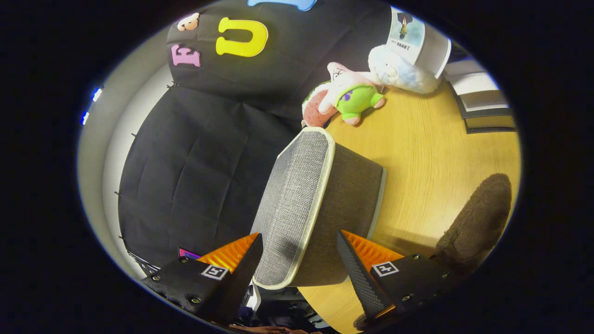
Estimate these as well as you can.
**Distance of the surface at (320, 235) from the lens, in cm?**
I'd say 16.9 cm.

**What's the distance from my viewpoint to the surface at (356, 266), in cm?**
8.1 cm or so.

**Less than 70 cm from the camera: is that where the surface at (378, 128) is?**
Yes

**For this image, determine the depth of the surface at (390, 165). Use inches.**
Looks like 9.6 in.

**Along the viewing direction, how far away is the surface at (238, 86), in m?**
About 0.748 m from the camera.

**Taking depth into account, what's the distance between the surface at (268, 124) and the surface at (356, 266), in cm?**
Just about 108.5 cm.

